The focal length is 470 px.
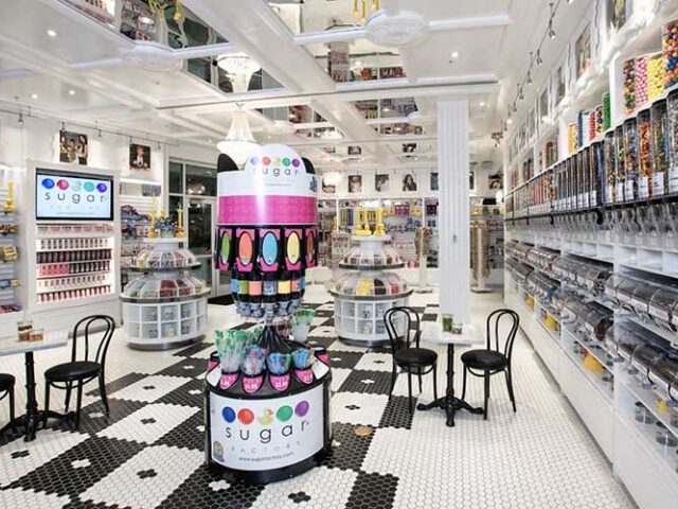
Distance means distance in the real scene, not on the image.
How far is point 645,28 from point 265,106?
5.47 metres

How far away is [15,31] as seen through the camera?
15.1 ft

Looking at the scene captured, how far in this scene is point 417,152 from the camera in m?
11.4

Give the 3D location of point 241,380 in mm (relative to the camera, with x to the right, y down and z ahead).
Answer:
(-657, 847, 3188)

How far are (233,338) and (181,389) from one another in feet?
7.16

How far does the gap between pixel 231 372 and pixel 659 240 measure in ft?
8.89

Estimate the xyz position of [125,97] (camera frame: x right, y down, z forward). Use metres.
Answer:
(-2.99, -2.21, 6.73)

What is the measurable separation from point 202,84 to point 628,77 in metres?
5.00

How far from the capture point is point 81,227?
771 cm

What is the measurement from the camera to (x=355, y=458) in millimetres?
3446

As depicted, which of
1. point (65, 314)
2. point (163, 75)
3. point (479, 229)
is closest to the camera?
point (163, 75)

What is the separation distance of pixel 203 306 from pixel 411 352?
12.9 ft

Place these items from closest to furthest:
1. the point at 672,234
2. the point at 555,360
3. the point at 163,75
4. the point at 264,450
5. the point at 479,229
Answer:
the point at 672,234 → the point at 264,450 → the point at 555,360 → the point at 163,75 → the point at 479,229

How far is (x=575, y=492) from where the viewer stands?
2.91 meters

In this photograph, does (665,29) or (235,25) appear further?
(235,25)

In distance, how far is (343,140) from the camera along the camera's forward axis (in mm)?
9548

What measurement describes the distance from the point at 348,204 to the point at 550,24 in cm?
1052

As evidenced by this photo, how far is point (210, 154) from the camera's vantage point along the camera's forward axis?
11.2 m

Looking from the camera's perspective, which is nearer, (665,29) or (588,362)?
(665,29)

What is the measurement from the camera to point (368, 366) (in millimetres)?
5672

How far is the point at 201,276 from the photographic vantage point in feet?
37.6

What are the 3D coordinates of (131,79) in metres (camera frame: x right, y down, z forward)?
(-2.60, -2.21, 6.03)
